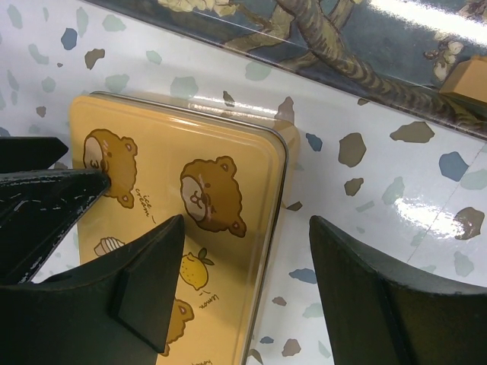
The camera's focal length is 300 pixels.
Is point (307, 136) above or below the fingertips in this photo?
above
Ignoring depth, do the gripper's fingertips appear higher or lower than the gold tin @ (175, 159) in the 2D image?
lower
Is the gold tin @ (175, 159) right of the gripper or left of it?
left
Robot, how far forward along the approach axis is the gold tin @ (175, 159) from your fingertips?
1.8 cm
